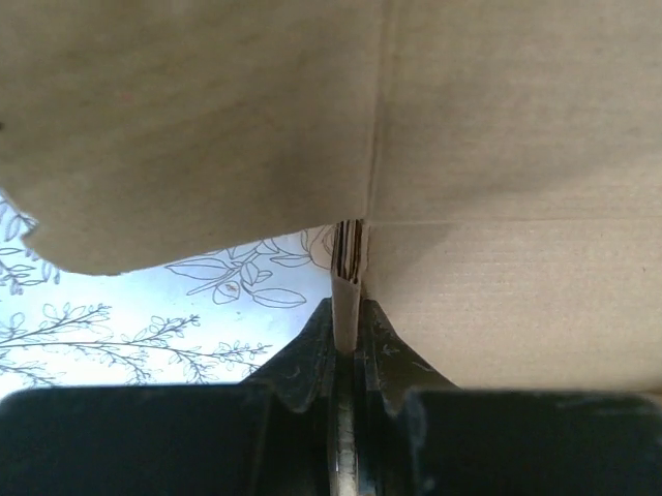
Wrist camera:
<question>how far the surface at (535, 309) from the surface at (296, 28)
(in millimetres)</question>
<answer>About 116 mm</answer>
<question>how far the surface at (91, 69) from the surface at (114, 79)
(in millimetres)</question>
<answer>About 4 mm</answer>
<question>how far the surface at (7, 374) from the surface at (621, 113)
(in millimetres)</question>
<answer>About 178 mm</answer>
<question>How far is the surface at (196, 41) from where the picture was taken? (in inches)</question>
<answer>About 3.5 in</answer>
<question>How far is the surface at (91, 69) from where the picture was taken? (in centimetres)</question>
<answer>About 8.9 cm</answer>
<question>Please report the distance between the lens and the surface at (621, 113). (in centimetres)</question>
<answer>About 10.2 cm</answer>
